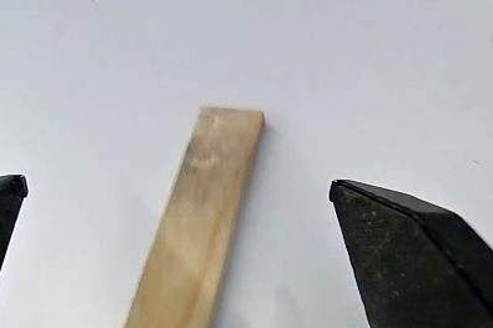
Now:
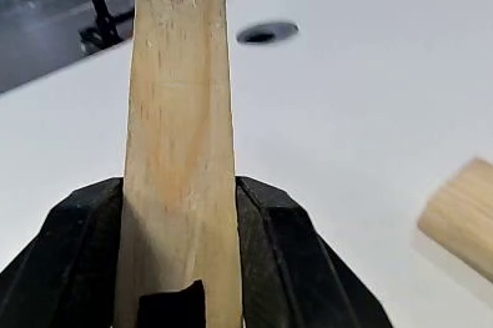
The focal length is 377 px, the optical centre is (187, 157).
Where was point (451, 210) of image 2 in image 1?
out of view
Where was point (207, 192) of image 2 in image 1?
moved
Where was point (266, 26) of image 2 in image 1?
out of view
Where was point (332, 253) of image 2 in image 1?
on the gripper
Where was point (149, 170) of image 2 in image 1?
moved
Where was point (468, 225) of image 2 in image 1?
out of view
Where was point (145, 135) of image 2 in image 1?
moved
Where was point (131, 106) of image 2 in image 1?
moved
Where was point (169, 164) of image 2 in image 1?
moved
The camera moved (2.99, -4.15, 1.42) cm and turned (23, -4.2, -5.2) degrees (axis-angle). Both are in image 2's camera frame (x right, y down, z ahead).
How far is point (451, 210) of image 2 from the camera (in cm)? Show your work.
Same point in image 1: out of view, so can't triangulate
Estimated depth ≈ 14.8 cm
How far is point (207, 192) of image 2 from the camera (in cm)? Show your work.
Same point in image 1: it moved, so can't triangulate
Estimated depth ≈ 8.8 cm
